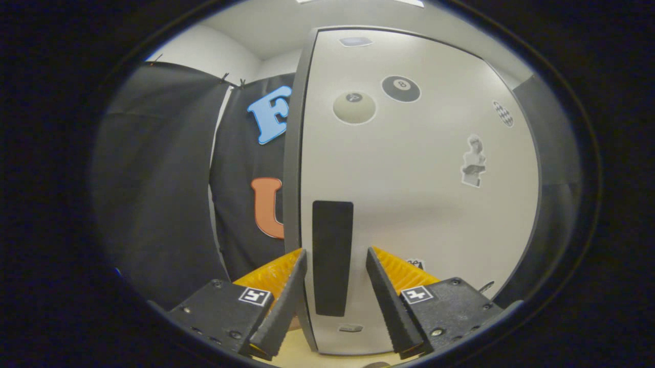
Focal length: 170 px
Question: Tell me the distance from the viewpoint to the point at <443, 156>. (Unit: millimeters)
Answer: 125mm

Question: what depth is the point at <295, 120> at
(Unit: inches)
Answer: 5.9in

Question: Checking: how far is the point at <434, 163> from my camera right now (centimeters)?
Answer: 12.5cm

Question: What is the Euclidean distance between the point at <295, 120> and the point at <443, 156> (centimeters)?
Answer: 14.8cm

